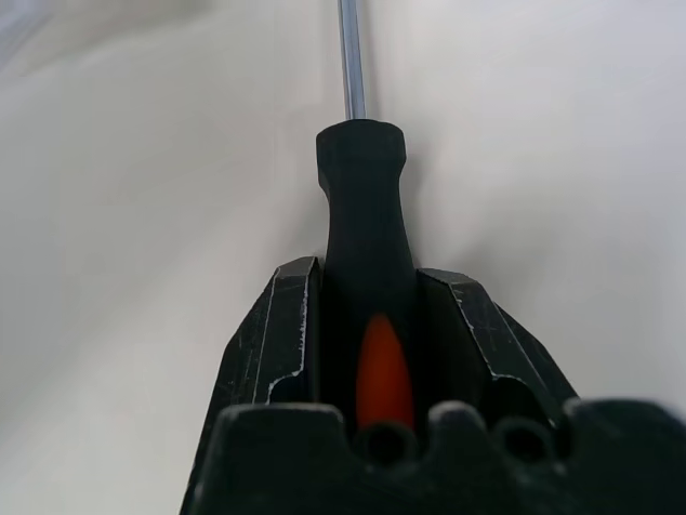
(1) distance from camera to the surface at (518, 300)? (Unit: centimetres) Return JSON.
Solution: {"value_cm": 9.5}
(2) Find the depth of the surface at (299, 308). (Unit: centimetres) Return JSON.
Solution: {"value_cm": 7.4}
(3) Less than 20 cm between the lens and the surface at (409, 247)? Return JSON.
Solution: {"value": true}
